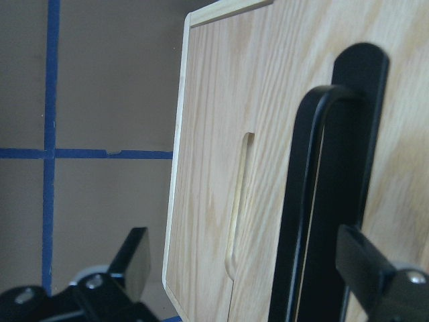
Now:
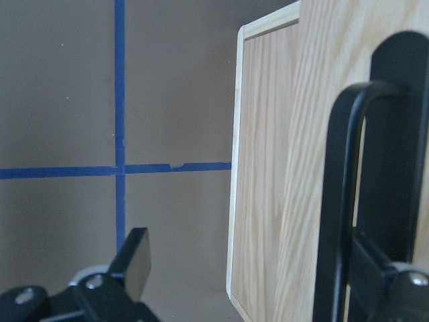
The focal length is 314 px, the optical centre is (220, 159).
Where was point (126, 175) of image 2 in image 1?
[56, 159]
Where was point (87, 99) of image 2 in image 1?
[13, 74]
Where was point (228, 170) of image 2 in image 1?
[169, 159]
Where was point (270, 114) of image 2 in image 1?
[210, 105]
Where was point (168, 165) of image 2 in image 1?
[104, 151]
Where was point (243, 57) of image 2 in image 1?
[188, 45]
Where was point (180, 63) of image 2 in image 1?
[121, 45]
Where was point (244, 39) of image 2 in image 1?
[191, 27]
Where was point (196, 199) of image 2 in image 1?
[133, 188]
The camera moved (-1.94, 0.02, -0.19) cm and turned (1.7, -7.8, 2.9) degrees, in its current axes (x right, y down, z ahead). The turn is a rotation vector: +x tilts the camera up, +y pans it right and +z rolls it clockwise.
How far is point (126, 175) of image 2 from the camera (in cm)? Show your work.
In image 1: (56, 159)
Lens distortion: small
With the camera's turn undone = (56, 159) rotated by (-1.7, 7.8, -2.9) degrees = (107, 175)
Disparity in x = 107 − 126 = -19 px
Pixels from centre = 107 − 220 = -113 px
Depth = (focal length × move right − pixels from centre × move ahead) / disparity = (314 × (-1.94) − (-113) × (-0.19)) / (-19) = (-609.16 − 21.47) / (-19) = -630.63 / (-19) = 33.2 cm
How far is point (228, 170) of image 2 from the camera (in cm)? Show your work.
In image 1: (169, 159)
Lens distortion: small
With the camera's turn undone = (169, 159) rotated by (-1.7, 7.8, -2.9) degrees = (212, 170)
Disparity in x = 212 − 228 = -16 px
Pixels from centre = 212 − 220 = -8 px
Depth = (focal length × move right − pixels from centre × move ahead) / disparity = (314 × (-1.94) − (-8) × (-0.19)) / (-16) = (-609.16 − 1.52) / (-16) = -610.68 / (-16) = 38.2 cm
